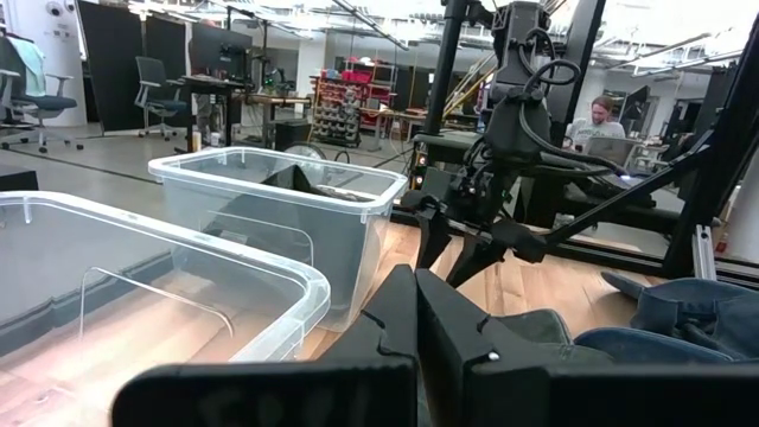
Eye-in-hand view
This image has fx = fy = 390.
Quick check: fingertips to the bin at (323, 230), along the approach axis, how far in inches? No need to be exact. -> Looking down the gripper's axis, the fingertips are behind the bin at (323, 230) by 11 inches.
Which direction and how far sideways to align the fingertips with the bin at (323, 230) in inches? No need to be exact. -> The left/right displacement of the bin at (323, 230) relative to the tool tip is 3 inches to the left.
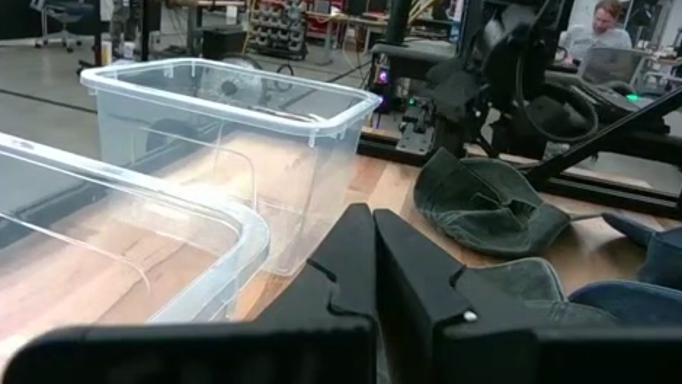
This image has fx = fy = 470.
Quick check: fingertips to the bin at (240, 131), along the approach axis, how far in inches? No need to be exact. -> Looking down the gripper's axis, the fingertips are behind the bin at (240, 131) by 11 inches.
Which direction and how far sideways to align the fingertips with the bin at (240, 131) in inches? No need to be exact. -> The left/right displacement of the bin at (240, 131) relative to the tool tip is 4 inches to the left.
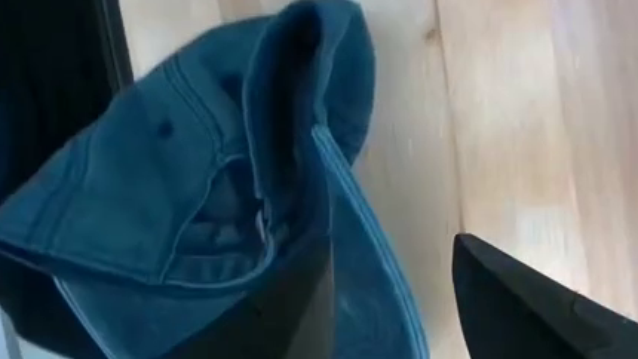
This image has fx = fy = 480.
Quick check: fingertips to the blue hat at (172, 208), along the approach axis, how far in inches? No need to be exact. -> Looking down the gripper's axis, the fingertips are behind the blue hat at (172, 208) by 5 inches.
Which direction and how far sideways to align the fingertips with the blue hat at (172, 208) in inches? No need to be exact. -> The left/right displacement of the blue hat at (172, 208) relative to the tool tip is 4 inches to the left.
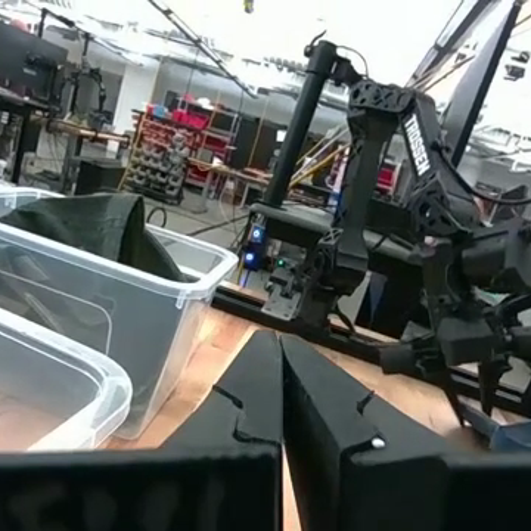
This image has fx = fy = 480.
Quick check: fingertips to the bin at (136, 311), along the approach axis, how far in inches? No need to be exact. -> Looking down the gripper's axis, the fingertips are behind the bin at (136, 311) by 10 inches.
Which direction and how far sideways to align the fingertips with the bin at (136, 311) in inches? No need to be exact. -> The left/right displacement of the bin at (136, 311) relative to the tool tip is 4 inches to the left.
